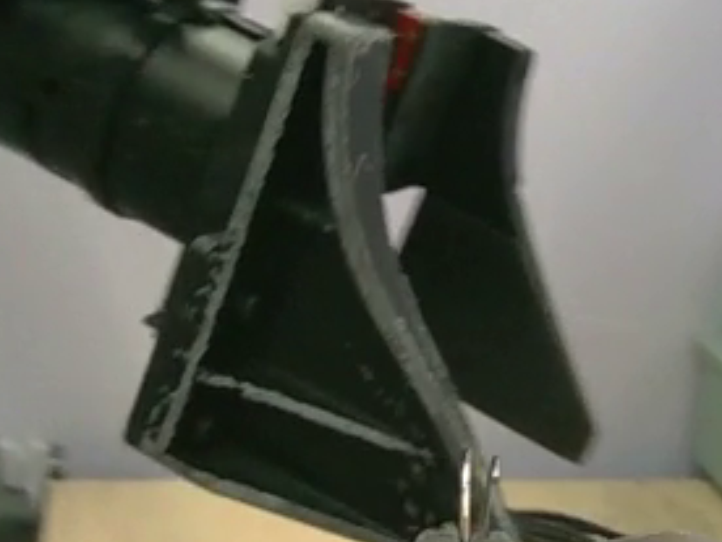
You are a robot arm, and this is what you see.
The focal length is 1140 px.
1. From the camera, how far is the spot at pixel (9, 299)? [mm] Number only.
776
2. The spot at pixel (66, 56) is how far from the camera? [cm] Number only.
28.3
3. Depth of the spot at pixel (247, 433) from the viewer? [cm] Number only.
25.1
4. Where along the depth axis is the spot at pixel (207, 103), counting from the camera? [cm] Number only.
27.4
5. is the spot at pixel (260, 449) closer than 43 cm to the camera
yes
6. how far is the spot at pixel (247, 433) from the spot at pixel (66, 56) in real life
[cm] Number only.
10.3
